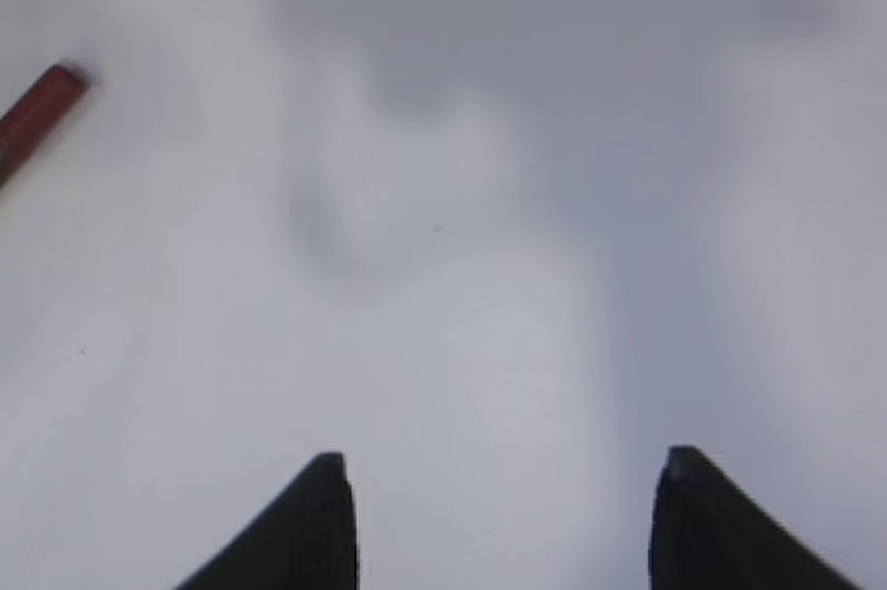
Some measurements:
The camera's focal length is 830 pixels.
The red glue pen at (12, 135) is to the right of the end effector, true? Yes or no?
no
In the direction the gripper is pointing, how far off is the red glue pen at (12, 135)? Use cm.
Approximately 17.4 centimeters.
